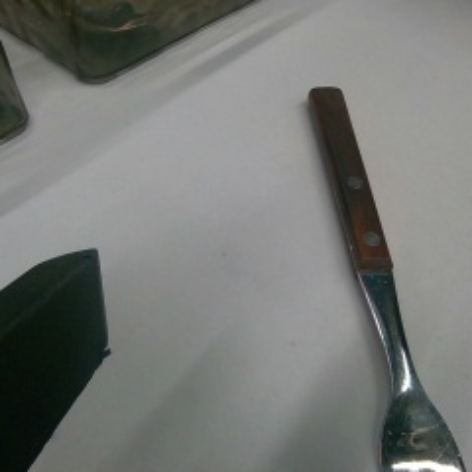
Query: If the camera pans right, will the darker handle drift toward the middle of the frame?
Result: Yes.
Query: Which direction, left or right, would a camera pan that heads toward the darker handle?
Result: Right.
